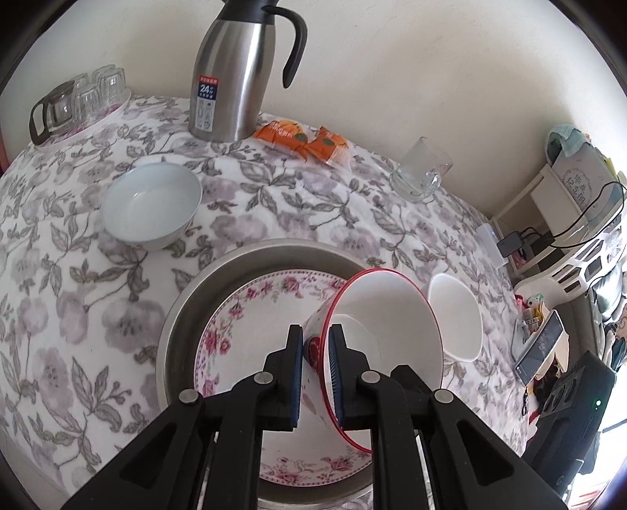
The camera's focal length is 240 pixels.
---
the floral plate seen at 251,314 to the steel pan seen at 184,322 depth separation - 3.8 centimeters
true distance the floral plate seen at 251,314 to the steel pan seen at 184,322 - 5.6 centimeters
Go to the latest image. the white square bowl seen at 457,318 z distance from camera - 28.8 centimeters
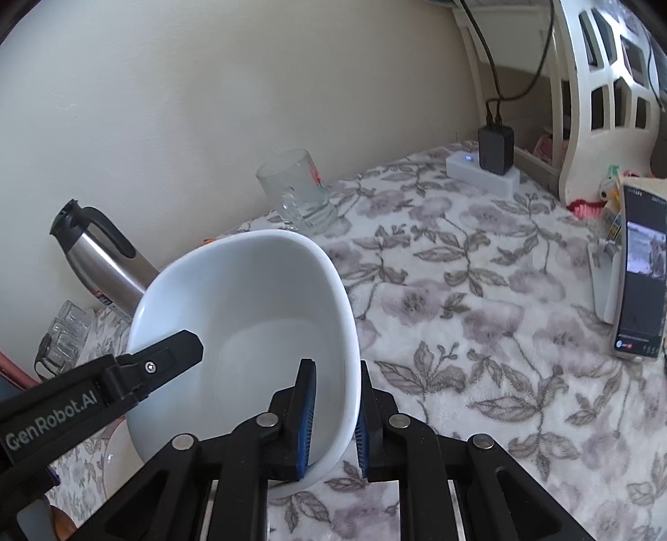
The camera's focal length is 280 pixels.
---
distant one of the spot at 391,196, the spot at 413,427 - the spot at 391,196
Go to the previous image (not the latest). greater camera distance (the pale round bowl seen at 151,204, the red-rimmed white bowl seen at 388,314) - the pale round bowl
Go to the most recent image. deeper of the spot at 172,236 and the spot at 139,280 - the spot at 172,236
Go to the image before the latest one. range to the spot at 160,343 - 13.6 centimeters
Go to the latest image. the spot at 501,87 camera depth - 41.3 centimeters
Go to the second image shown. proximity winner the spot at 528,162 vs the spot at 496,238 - the spot at 496,238
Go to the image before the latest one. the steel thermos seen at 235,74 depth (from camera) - 24.4 centimeters
